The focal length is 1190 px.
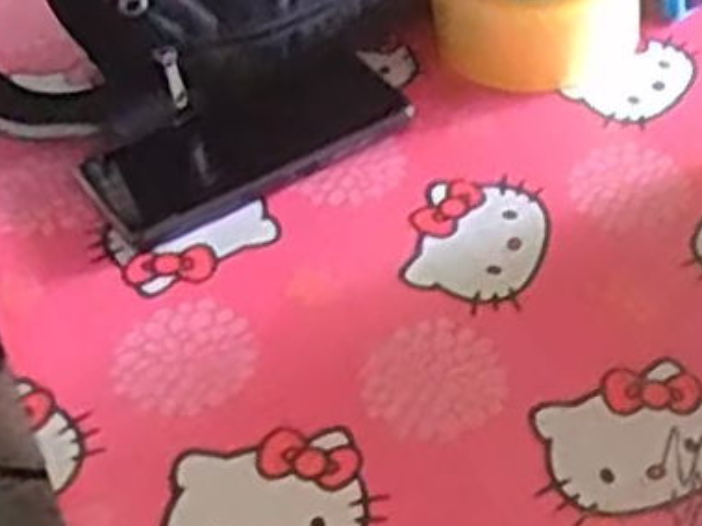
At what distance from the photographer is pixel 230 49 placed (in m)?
0.666

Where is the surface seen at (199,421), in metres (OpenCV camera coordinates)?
(-0.063, 0.069, 0.538)

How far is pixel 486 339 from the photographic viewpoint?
0.547 meters

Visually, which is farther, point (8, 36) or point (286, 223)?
point (8, 36)

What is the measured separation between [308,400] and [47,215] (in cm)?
20.7

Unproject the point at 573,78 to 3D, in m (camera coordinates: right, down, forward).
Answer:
(0.126, -0.105, 0.671)

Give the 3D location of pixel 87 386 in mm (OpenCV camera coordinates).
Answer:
(-112, 55, 563)

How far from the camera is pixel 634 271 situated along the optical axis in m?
0.560

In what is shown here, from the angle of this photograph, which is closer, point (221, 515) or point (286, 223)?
point (221, 515)

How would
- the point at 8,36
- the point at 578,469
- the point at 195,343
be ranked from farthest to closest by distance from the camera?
1. the point at 8,36
2. the point at 195,343
3. the point at 578,469

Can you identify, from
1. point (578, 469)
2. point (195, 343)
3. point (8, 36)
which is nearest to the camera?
point (578, 469)

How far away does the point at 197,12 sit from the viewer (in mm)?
638

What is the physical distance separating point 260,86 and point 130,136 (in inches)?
2.90

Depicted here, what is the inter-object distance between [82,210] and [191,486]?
8.35 inches

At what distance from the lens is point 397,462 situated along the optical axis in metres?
0.507

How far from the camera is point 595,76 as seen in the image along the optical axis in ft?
2.187

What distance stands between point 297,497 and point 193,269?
0.497 feet

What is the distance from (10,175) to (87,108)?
2.06 inches

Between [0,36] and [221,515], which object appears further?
[0,36]

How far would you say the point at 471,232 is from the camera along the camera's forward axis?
0.598 m

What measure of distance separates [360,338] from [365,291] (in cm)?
3.0

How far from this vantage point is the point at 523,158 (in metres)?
0.632

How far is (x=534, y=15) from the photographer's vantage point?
66.4 cm
